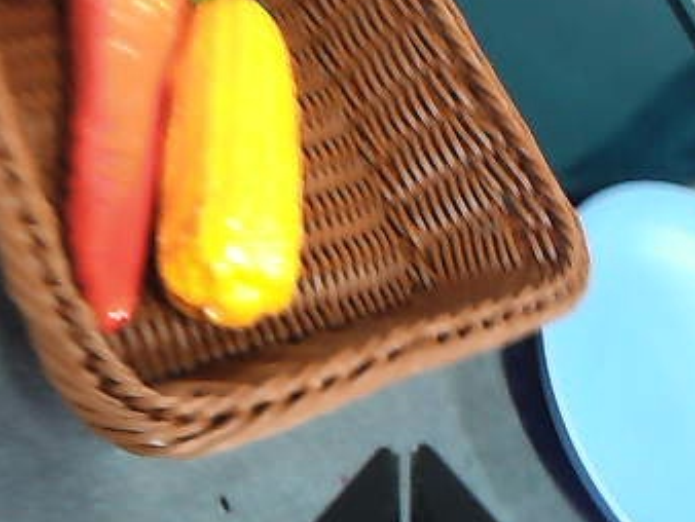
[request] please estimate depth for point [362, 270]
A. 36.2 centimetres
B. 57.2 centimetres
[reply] A
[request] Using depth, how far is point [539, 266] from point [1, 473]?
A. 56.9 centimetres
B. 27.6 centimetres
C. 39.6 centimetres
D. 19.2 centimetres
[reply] D
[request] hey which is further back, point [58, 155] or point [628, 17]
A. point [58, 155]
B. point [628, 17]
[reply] B
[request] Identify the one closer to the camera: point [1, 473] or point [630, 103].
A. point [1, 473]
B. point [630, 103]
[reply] A
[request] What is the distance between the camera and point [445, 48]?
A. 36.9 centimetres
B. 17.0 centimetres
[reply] A
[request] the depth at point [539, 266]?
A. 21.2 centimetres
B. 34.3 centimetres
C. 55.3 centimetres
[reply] B
